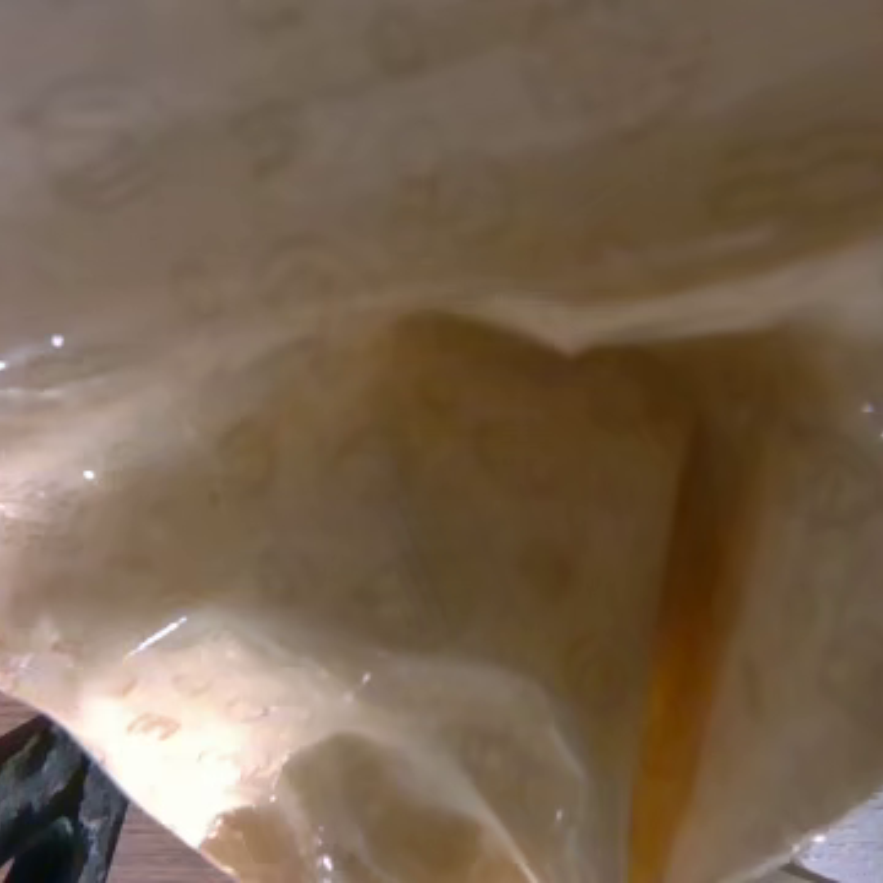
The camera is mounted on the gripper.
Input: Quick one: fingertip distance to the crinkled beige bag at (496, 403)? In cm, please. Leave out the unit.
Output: 5.7
